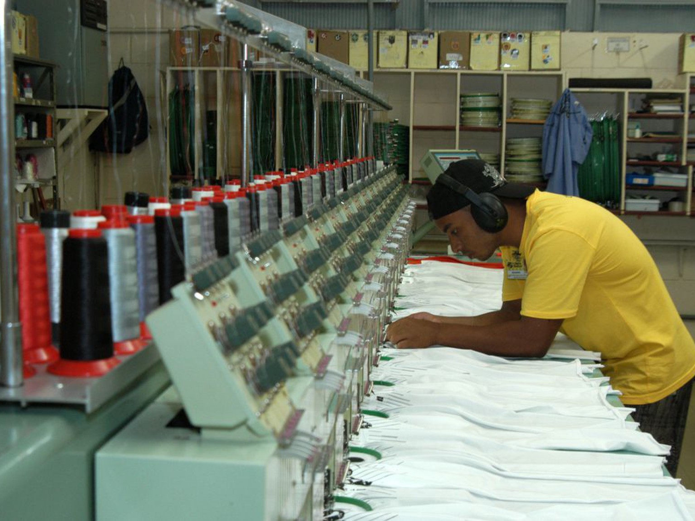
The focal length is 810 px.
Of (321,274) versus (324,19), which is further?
(324,19)

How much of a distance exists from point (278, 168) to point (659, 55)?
597 cm

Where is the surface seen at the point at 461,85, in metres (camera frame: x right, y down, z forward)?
(1.07, -1.64, 7.63)

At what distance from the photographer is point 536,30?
860 cm

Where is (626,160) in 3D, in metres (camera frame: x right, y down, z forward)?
(2.37, -0.85, 6.97)

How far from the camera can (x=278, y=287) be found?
3.96 ft

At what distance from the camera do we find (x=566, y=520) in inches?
55.0

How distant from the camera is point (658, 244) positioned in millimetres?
7544

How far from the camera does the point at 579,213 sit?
2.41 m

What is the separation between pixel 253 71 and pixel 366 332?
767 mm

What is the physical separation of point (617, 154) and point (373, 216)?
4723mm

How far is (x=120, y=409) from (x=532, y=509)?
77cm

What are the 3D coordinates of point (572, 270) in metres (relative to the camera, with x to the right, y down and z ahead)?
(0.64, 0.03, 2.34)

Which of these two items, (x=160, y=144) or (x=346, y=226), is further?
(x=346, y=226)

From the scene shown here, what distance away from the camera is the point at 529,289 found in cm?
237

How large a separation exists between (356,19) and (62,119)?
13.1 ft

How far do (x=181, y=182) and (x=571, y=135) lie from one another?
5606 millimetres

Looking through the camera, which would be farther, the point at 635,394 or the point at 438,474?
the point at 635,394

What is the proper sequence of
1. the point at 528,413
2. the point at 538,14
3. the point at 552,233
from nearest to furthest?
the point at 528,413
the point at 552,233
the point at 538,14

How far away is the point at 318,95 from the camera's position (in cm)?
285

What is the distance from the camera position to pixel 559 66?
707 centimetres

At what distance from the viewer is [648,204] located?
6988mm

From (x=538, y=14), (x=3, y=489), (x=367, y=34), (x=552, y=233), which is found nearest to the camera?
(x=3, y=489)
